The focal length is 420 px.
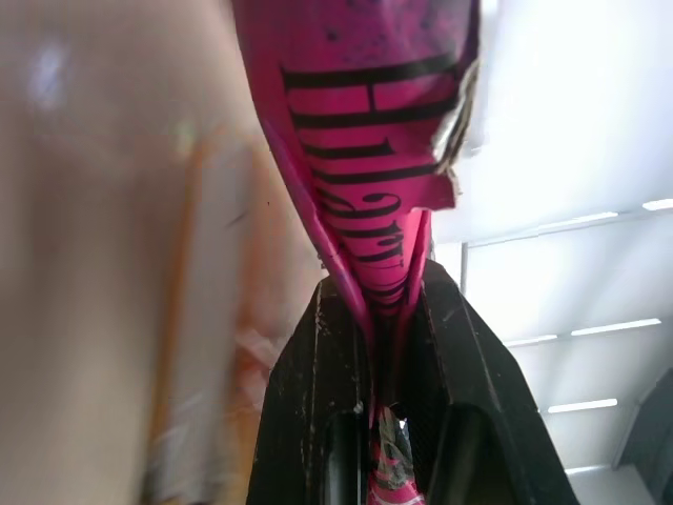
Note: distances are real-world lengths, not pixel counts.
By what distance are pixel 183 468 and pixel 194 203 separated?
4.33 inches

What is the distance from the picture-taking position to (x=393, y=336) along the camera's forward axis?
0.070 meters

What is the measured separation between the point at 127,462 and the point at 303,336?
97mm

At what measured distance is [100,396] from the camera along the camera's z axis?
12.0cm

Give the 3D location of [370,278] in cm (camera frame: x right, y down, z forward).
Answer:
(0.5, 0.4, 6.2)

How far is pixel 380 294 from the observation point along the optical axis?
0.064 m

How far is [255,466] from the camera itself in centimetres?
5.5

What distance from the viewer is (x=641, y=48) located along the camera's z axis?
888 mm

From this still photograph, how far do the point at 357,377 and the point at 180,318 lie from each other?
0.377 ft

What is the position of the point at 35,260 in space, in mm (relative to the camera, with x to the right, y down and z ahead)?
(-80, 2, 109)

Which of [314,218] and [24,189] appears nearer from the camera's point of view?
[314,218]

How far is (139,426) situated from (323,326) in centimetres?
10.0

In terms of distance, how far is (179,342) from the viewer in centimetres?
15.0

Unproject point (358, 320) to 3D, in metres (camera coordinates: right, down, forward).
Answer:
(0.003, 0.010, 0.066)

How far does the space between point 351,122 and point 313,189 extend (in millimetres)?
10

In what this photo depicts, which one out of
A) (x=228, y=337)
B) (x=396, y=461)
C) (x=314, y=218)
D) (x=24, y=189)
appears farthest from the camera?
(x=228, y=337)

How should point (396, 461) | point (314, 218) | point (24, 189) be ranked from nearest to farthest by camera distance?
1. point (314, 218)
2. point (396, 461)
3. point (24, 189)

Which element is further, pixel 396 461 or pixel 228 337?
pixel 228 337

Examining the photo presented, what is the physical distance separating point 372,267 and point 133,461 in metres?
0.112

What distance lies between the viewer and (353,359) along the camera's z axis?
0.200 feet

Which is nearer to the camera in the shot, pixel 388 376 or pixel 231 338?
pixel 388 376

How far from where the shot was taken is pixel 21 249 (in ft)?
0.348

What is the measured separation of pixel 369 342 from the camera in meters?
0.067
